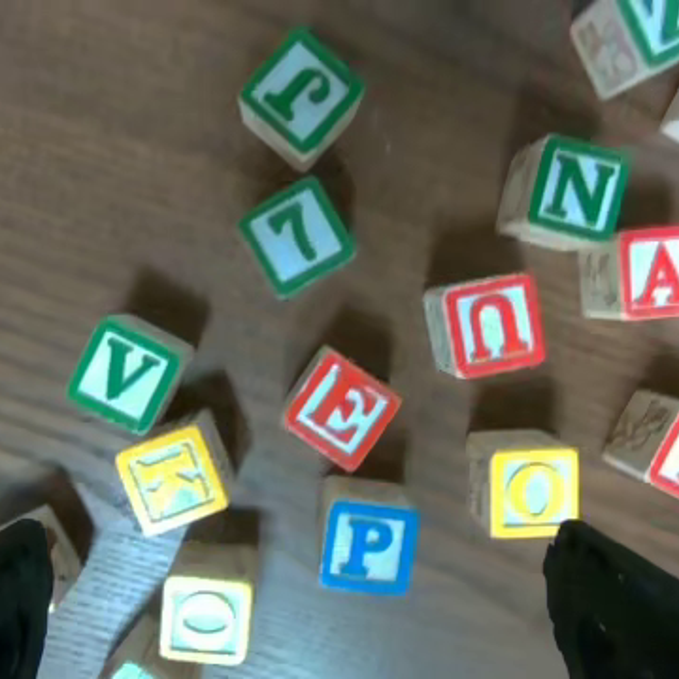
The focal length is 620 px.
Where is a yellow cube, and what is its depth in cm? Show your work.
Position in the image: (172, 468)
Endpoints: (161, 434), (194, 520)
Span in the image = sqrt((194 - 161)^2 + (520 - 434)^2) = 92 px
Physical span ≈ 3.1 cm
Distance from the camera = focal length * physical span / span in the image = 620 * 3.1 / 92 = 20.9 cm
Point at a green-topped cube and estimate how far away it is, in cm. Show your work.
Position in the image: (302, 93)
Endpoints: (262, 65), (339, 134)
Span in the image = sqrt((339 - 262)^2 + (134 - 65)^2) = 103 px
Physical span ≈ 3.3 cm
Distance from the camera = focal length * physical span / span in the image = 620 * 3.3 / 103 = 19.9 cm
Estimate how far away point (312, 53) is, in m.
0.194
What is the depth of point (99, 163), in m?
0.225
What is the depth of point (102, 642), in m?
0.238
